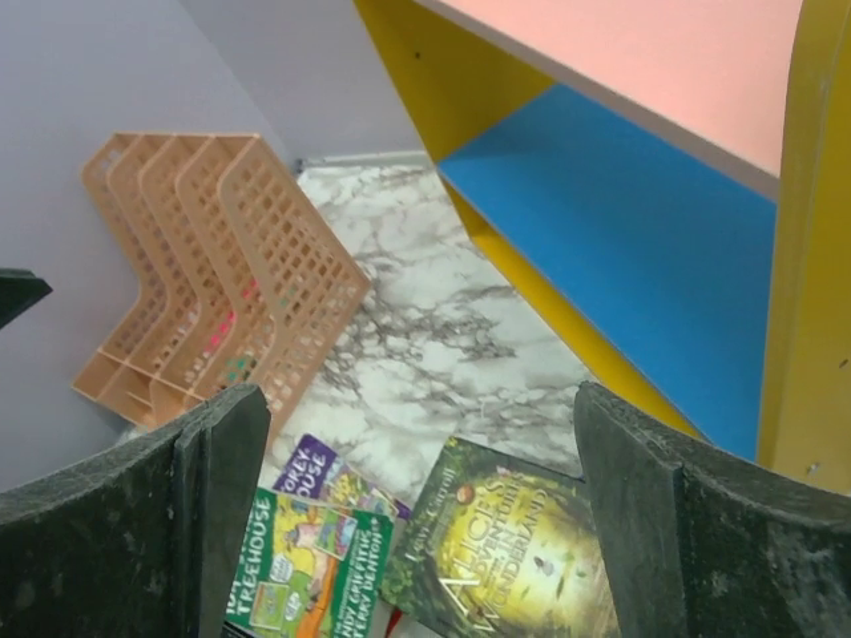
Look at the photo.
From the fingertips, the distance to the green book at (x=495, y=564) comes to 35.2cm.
